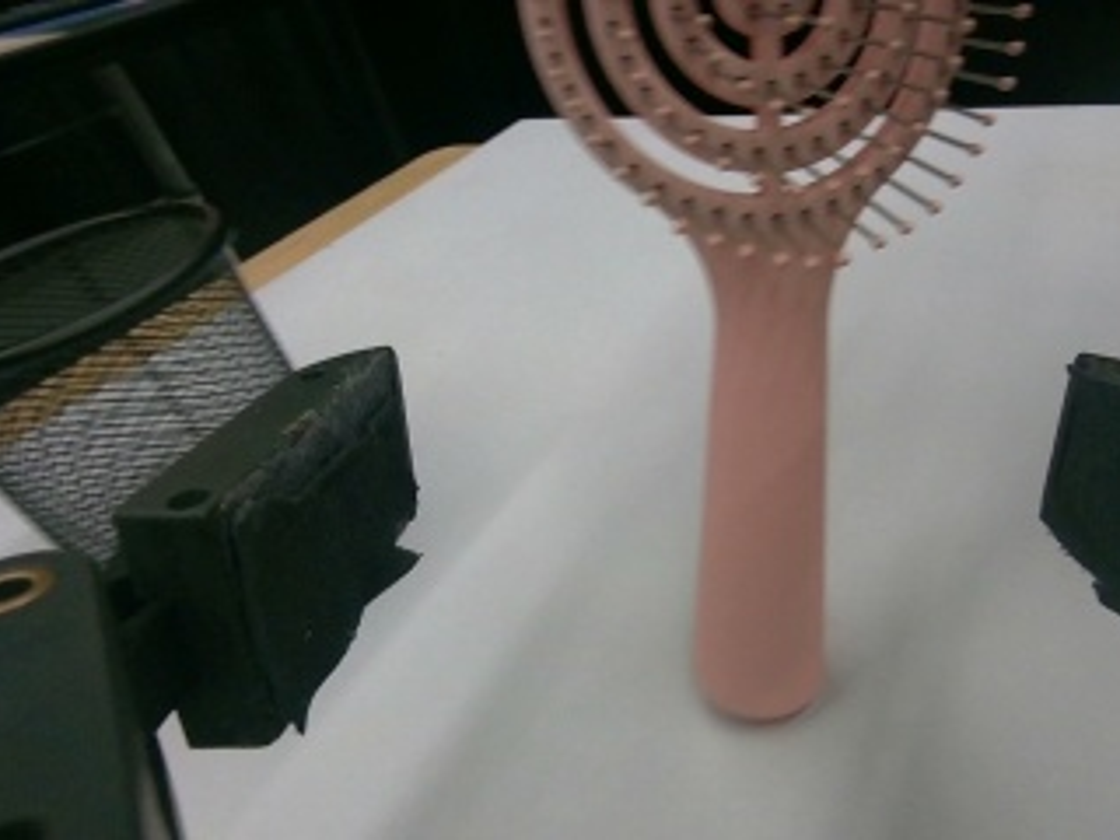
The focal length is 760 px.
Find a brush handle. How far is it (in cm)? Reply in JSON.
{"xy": [761, 586], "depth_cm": 15.6}
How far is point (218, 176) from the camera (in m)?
1.62
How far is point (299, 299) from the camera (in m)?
0.40
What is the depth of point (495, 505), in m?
0.25
